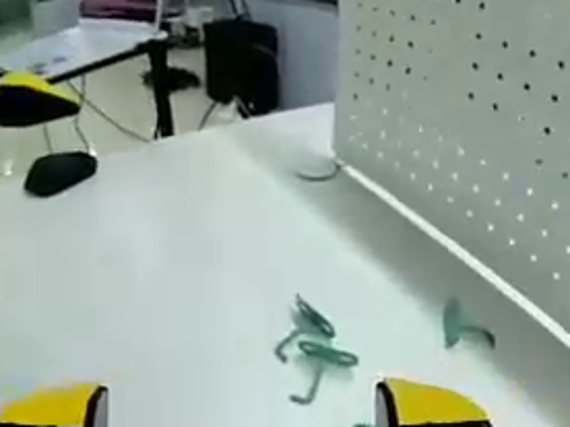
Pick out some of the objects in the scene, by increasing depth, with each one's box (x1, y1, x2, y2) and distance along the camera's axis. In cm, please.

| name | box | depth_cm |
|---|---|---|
| green hook | [289, 340, 359, 404] | 29.1 |
| green hook | [442, 297, 496, 349] | 29.3 |
| green hook | [293, 295, 337, 340] | 32.5 |
| black computer mouse | [25, 151, 97, 198] | 49.9 |

